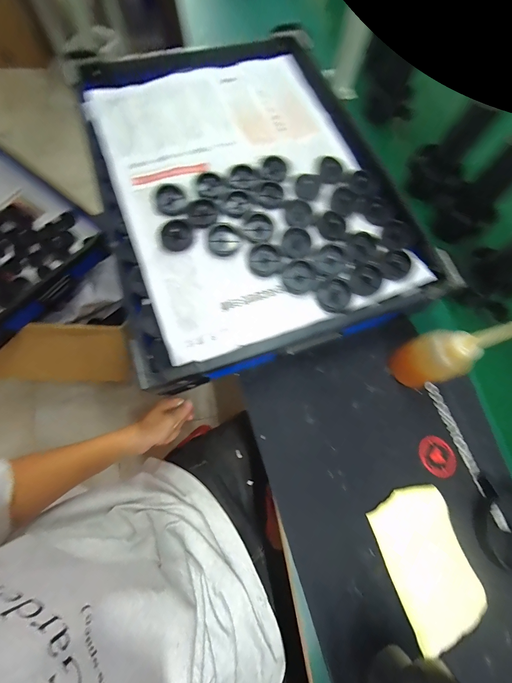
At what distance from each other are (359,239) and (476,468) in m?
0.37

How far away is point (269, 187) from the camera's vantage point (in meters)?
0.45

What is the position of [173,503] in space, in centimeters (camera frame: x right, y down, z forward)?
(-13.5, 26.6, 46.1)

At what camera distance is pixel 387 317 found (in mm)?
447

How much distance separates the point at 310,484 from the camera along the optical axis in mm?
381

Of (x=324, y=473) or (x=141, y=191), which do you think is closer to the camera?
(x=324, y=473)

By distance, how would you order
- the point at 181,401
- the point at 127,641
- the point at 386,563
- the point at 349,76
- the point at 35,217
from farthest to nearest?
the point at 35,217
the point at 349,76
the point at 181,401
the point at 386,563
the point at 127,641

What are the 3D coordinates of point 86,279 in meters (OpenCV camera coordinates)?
(-0.578, -0.211, 0.954)

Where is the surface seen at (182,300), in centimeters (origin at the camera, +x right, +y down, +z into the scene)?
(-10.1, -5.7, 38.4)

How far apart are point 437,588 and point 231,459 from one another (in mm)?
338

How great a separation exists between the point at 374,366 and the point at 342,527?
0.736 feet

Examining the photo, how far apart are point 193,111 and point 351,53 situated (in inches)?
15.10

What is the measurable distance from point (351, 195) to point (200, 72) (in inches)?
15.22

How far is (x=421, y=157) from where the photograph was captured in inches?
20.71

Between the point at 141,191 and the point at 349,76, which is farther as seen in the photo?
the point at 349,76

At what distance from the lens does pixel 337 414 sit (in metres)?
0.41

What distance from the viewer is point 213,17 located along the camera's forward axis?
0.86m

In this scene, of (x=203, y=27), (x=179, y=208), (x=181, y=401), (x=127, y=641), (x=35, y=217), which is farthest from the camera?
(x=35, y=217)

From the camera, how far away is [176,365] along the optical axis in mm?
335

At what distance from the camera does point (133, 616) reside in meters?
0.26

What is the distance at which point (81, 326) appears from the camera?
36.57 inches

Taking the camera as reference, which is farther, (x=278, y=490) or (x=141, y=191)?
(x=141, y=191)

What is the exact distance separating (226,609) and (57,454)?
34.3cm
